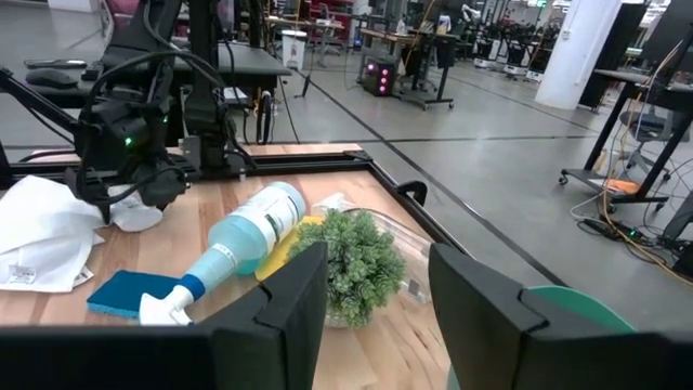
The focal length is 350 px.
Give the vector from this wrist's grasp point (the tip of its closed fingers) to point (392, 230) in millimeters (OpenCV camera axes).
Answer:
(60, 33, 434)

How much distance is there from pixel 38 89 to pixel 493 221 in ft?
8.25

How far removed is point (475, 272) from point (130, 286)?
1.621ft

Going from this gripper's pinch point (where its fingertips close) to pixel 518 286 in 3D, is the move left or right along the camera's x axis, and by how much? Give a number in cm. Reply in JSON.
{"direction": "right", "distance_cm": 2.6}

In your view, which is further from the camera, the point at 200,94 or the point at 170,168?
the point at 200,94

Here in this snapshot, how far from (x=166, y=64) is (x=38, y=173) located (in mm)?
432

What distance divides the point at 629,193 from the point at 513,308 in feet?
11.77

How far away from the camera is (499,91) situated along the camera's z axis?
6.46 metres

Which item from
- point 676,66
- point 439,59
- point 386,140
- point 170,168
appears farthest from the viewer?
point 439,59

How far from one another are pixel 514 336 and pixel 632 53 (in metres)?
6.99

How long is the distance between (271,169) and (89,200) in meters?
0.38

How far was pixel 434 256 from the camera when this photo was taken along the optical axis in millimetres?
98

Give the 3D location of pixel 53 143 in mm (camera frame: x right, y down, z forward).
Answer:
(-2278, -412, 2719)

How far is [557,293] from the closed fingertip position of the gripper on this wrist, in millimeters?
374

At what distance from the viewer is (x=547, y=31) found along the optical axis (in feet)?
19.21

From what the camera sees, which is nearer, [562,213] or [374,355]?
[374,355]

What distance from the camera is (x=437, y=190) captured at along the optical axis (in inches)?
112.90

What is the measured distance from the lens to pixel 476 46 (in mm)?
6482

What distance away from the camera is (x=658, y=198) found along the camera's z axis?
114.28 inches

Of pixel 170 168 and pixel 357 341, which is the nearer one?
pixel 357 341

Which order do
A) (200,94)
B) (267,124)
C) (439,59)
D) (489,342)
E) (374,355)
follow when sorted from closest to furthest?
(489,342)
(374,355)
(200,94)
(267,124)
(439,59)

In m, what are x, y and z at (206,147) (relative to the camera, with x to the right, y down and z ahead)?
(-0.292, -0.101, 0.732)

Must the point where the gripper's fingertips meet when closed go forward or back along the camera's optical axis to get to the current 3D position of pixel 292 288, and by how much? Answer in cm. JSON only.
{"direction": "back", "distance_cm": 3.6}

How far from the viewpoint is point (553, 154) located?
398.7 centimetres

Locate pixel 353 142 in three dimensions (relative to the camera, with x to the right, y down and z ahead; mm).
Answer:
(69, -546, 3570)

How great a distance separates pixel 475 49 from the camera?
21.464 ft

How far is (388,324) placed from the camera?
1.560 feet
